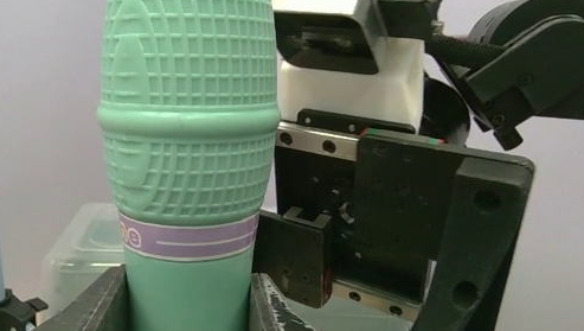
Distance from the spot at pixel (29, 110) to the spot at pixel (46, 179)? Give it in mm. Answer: About 111 millimeters apart.
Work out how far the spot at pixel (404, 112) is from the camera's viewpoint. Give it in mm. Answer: It's roughly 205 millimeters from the lens.
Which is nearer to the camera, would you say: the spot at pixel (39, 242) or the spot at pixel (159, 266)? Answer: The spot at pixel (159, 266) is closest.
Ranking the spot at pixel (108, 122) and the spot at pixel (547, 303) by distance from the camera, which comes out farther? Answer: The spot at pixel (547, 303) is more distant.
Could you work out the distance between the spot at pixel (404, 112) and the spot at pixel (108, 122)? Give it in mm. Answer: Estimated: 125 millimeters.
